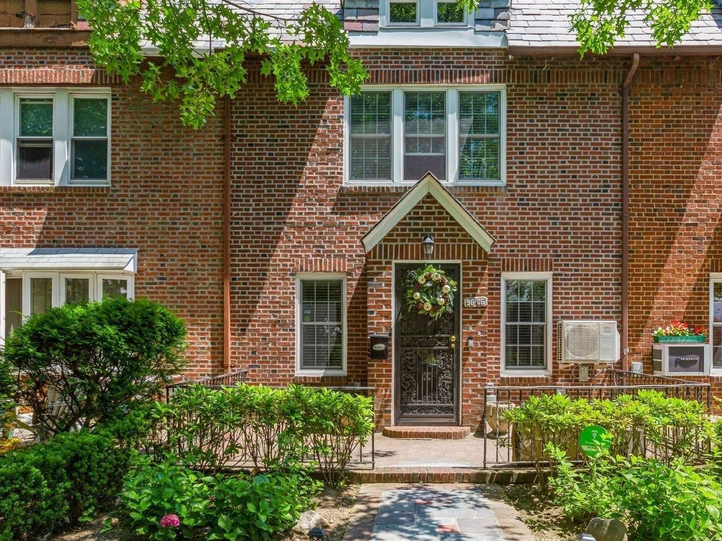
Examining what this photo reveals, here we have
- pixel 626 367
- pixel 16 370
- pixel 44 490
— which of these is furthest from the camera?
pixel 626 367

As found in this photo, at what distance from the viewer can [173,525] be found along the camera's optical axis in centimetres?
453

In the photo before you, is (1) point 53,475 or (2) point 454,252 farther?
(2) point 454,252

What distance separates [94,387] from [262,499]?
329 cm

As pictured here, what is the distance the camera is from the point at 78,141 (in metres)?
9.60

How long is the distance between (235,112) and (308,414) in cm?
585

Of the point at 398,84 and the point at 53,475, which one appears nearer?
the point at 53,475

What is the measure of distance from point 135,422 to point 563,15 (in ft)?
32.3

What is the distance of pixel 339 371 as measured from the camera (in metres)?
8.92

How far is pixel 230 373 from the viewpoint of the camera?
857cm

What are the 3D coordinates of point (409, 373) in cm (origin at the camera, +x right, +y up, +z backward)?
(83, -174, -830)

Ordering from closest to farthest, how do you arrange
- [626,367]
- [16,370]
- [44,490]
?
[44,490]
[16,370]
[626,367]

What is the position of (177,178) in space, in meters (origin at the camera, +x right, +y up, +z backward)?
(-3.33, 1.69, -9.29)

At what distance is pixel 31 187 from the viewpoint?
9499 millimetres

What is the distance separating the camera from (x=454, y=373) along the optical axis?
8200 mm

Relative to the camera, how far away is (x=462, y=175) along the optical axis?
8.90 meters

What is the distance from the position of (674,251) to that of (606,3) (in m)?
4.52

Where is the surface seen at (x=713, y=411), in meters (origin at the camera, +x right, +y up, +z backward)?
(6.29, -2.51, -8.30)

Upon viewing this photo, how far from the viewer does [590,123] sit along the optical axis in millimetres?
8585

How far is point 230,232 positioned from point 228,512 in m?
5.46

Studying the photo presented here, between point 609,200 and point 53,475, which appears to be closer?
point 53,475

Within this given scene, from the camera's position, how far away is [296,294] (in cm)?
906

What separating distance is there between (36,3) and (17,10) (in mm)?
394
